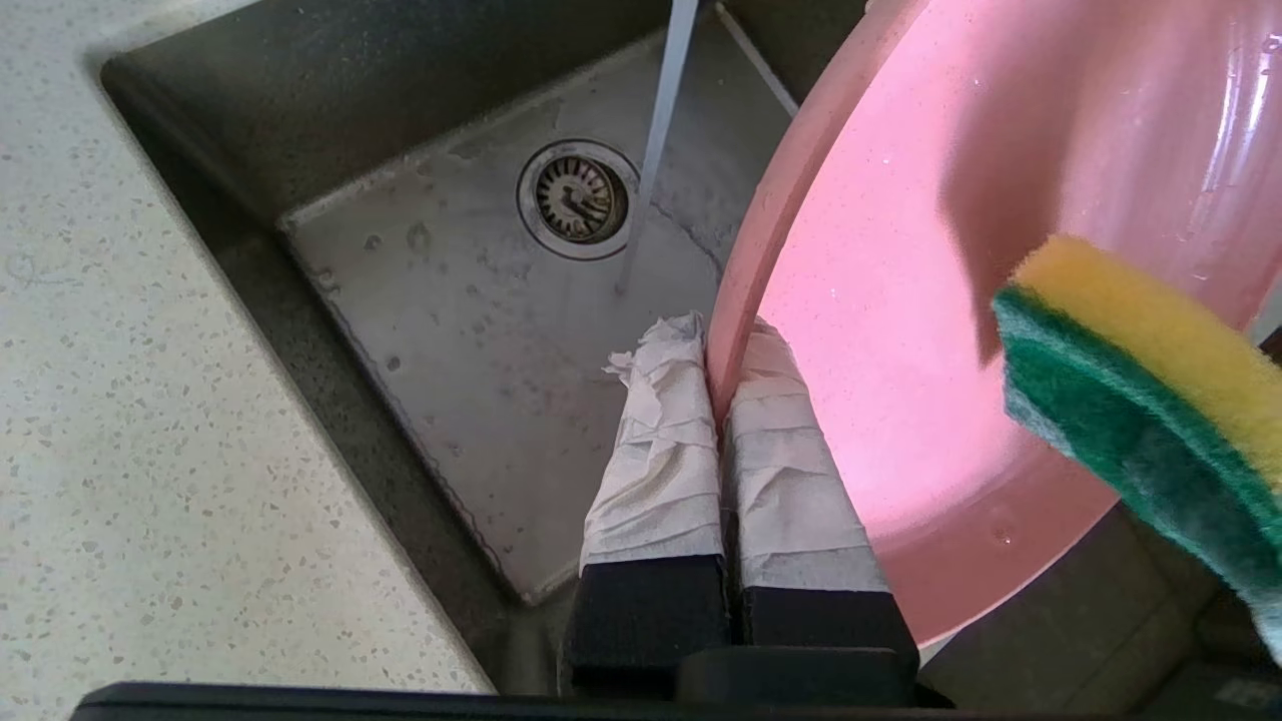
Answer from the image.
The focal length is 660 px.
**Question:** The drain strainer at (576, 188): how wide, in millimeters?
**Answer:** In reality, the drain strainer at (576, 188) is 97 millimeters wide.

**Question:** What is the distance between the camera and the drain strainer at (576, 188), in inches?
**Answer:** In camera coordinates, the drain strainer at (576, 188) has a depth of 22.8 inches.

